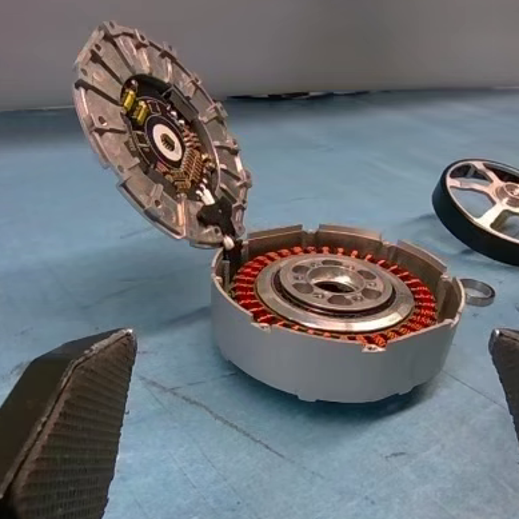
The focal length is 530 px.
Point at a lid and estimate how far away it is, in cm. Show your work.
Location: (155, 126)
Edges: (82, 50), (243, 230)
Size in pixels = √((243 − 82)² + (230 − 50)²) = 241 px
Actual size ≈ 8.8 cm
Depth = focal length × actual size / size in pixels = 530 × 8.8 / 241 = 19.4 cm
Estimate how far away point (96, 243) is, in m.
0.282
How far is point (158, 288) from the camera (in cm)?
24.6
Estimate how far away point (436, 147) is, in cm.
49.3
